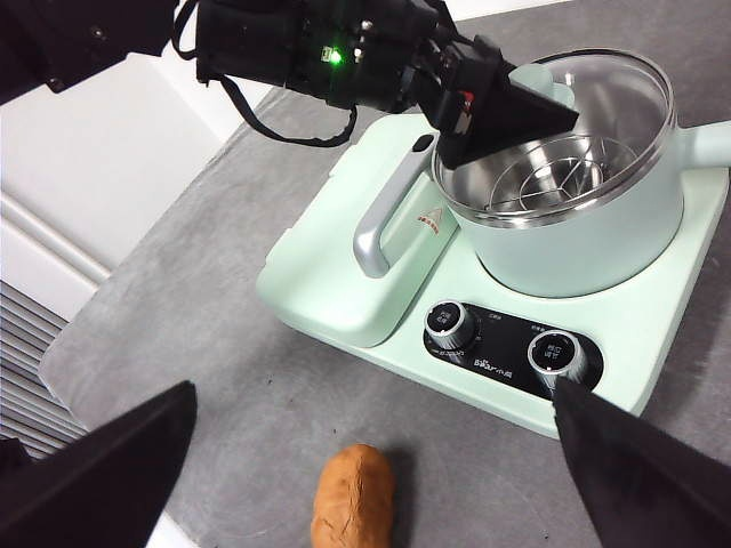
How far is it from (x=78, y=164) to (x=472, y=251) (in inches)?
52.64

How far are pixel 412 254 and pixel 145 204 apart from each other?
1354 millimetres

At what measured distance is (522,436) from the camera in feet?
1.236

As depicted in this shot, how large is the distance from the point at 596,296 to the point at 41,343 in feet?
5.082

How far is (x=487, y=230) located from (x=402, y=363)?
0.128m

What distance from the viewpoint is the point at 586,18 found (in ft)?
2.138

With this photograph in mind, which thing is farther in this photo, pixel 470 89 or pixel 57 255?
pixel 57 255

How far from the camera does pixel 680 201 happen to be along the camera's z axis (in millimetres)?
344

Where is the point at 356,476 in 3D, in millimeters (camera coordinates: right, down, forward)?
(-13, 147, 370)

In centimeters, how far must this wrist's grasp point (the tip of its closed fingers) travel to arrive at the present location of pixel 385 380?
35.0

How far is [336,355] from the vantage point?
514 mm

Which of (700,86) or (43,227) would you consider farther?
(43,227)

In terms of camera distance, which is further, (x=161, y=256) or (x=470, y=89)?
(x=161, y=256)

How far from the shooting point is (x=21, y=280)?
137.1cm

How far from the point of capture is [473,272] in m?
0.419

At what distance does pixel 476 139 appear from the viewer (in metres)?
0.319

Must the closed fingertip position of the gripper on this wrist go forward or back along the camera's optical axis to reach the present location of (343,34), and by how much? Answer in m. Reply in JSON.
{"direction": "forward", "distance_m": 0.150}

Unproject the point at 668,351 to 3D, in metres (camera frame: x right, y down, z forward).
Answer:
(0.206, 0.055, 0.363)

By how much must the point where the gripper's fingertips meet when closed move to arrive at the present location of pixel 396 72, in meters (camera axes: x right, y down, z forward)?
(0.011, -0.141, 0.164)

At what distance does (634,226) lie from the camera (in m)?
0.319

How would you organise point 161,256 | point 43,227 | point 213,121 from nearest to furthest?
point 161,256
point 43,227
point 213,121

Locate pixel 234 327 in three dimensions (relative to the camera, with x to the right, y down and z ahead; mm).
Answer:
(-169, 66, 624)

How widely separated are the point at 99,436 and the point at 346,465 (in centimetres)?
31.0

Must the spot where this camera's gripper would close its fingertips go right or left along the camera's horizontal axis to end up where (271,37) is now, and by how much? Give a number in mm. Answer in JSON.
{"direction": "left", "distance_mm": 55}

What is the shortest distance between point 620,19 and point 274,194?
0.505 metres

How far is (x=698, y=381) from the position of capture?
34.2 cm

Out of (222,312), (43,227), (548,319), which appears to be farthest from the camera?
(43,227)
